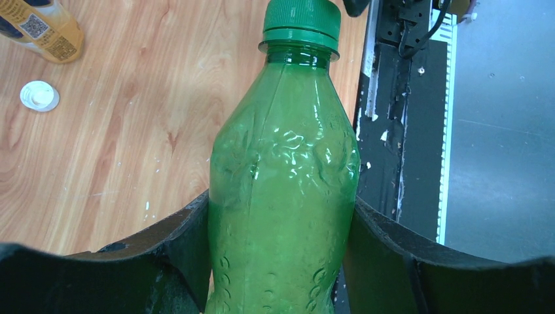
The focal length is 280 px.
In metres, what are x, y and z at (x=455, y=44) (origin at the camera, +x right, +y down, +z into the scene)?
(0.242, -0.161, 0.391)

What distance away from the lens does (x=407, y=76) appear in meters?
0.371

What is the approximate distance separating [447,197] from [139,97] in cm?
38.8

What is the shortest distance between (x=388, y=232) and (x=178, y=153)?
0.269 m

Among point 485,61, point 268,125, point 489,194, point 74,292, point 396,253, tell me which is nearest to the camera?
point 74,292

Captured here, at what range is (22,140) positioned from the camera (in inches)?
11.40

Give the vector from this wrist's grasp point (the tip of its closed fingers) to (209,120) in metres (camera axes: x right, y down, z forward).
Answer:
(-0.082, -0.062, 0.174)

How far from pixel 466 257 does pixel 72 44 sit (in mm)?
371

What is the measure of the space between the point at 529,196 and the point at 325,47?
1.386 ft

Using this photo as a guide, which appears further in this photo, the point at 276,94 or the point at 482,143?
the point at 482,143

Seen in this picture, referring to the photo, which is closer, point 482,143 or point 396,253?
point 396,253

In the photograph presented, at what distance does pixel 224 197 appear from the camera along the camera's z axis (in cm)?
10.2

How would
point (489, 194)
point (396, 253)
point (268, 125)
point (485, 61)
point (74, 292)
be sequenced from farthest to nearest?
1. point (485, 61)
2. point (489, 194)
3. point (268, 125)
4. point (396, 253)
5. point (74, 292)

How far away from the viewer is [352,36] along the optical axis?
0.370m

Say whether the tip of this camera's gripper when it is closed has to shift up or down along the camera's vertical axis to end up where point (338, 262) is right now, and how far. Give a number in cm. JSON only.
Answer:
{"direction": "down", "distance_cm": 2.3}

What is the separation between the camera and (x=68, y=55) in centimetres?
29.2

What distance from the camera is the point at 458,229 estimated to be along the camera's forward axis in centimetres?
34.7

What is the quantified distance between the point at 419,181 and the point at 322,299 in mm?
285

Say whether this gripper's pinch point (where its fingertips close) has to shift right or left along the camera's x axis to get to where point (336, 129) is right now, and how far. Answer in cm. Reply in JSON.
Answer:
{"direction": "right", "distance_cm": 2.1}

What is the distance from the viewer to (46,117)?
0.297m

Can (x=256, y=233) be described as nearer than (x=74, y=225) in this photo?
Yes

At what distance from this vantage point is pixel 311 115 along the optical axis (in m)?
0.097

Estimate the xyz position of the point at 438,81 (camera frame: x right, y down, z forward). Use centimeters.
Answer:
(20.9, -10.5, 37.6)

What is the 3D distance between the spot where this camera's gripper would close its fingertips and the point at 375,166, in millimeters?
228

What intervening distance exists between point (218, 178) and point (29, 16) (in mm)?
267

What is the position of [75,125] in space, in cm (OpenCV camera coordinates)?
(-22.2, -3.6, 30.0)

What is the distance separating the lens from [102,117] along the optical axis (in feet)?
1.002
